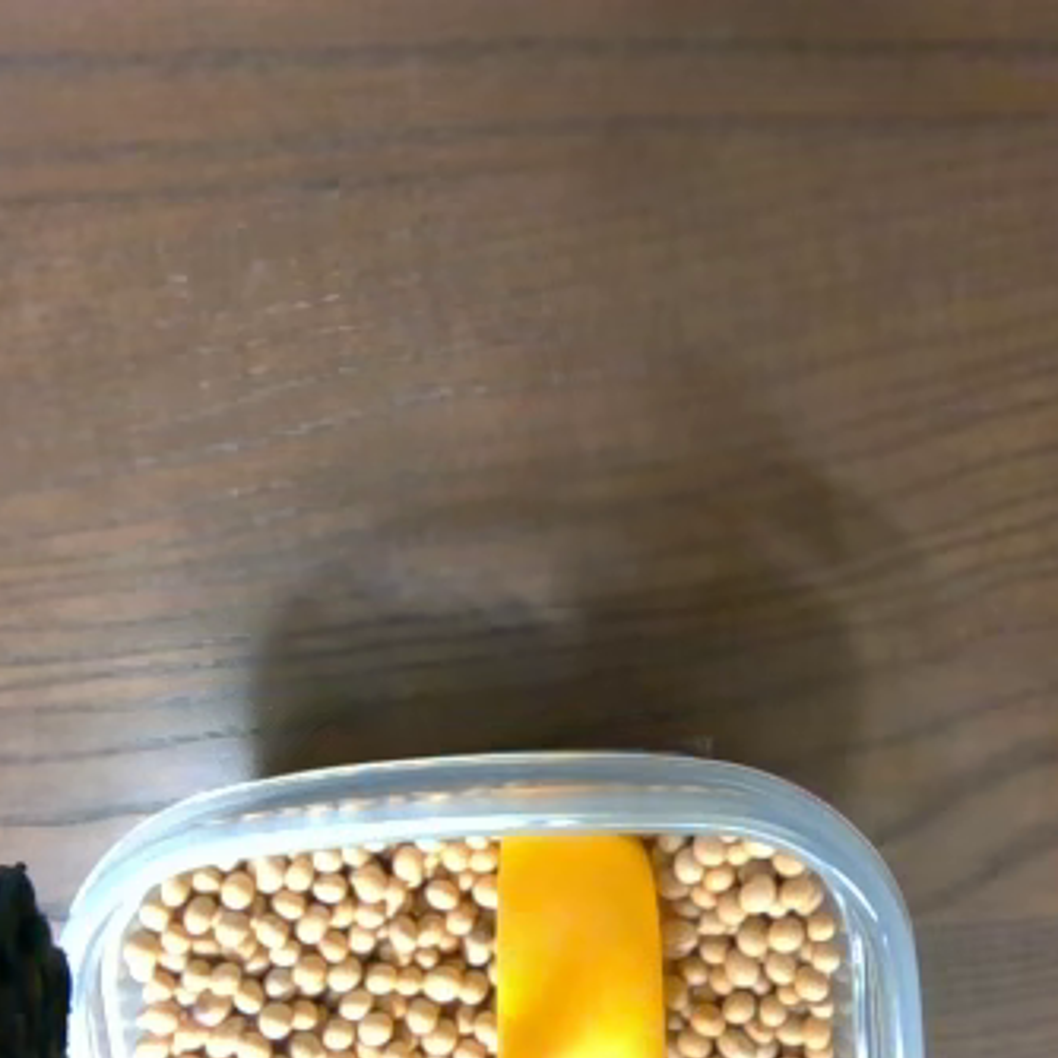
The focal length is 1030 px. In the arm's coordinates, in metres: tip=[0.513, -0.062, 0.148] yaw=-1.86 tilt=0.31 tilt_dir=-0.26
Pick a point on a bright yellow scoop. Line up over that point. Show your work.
Bright yellow scoop: at (581, 913)
Going straight down, the gripper lands at: (542, 636)
Error right in the image ≈ 0.009 m
Error up in the image ≈ -0.039 m
Image right, in the arm's axes = (cos(yaw), sin(yaw)) = (cos(-1.86), sin(-1.86)) = (-0.285, -0.958)
Image up, in the arm's axes = (-sin(yaw), cos(yaw)) = (0.958, -0.285)
Move = error right × image right + error up × image up = 0.009 × (-0.285, -0.958) + (-0.039) × (0.958, -0.285) = (-0.040, 0.002) m
New position = tip + move = (0.513, -0.062) + (-0.040, 0.002) = (0.473, -0.060) m
Distance to move = √((-0.040)² + 0.002²) = 0.040 m
Lined up before the move (within 0.02 m)? 0.040 ≥ 0.02, so no
